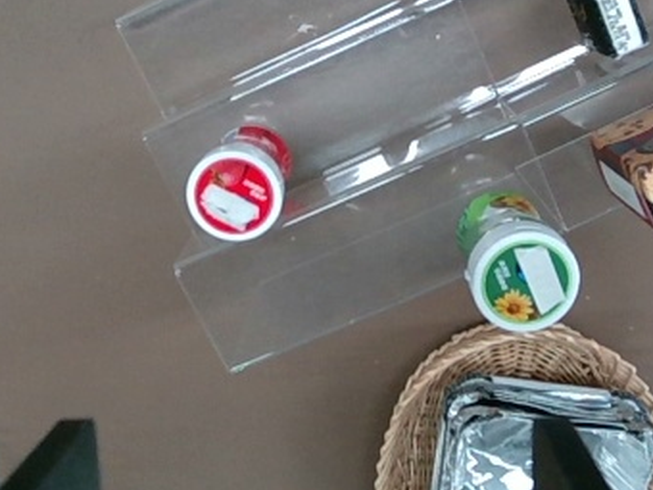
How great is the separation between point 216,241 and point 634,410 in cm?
32.8

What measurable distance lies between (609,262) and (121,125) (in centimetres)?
39.4

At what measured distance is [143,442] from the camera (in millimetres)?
672

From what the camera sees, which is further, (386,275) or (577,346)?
(577,346)

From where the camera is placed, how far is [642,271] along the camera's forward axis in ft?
1.964

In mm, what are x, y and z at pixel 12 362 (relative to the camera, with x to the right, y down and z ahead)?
(-255, 94, 655)

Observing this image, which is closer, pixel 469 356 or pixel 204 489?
pixel 469 356

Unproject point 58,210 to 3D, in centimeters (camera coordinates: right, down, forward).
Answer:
(-20.7, -2.8, 60.5)

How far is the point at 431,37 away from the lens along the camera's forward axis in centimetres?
54.3

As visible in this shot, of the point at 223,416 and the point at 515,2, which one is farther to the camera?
the point at 223,416

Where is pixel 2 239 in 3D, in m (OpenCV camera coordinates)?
(-0.252, -0.006, 0.616)

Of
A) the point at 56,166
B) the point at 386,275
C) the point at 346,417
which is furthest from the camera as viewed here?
the point at 346,417

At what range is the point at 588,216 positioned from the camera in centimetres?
50.3

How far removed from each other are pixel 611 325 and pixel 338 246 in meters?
0.247

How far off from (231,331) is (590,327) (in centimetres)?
29.1

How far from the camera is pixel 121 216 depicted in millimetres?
605

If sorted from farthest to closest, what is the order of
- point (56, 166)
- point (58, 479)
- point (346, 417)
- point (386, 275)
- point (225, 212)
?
point (346, 417) > point (56, 166) > point (386, 275) > point (225, 212) > point (58, 479)

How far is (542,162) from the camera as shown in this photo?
48.5 centimetres

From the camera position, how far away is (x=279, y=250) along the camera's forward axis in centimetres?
54.2

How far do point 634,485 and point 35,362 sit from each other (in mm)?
475

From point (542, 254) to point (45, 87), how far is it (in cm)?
39.8

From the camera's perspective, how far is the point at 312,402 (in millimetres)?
651

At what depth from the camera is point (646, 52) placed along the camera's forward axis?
519mm
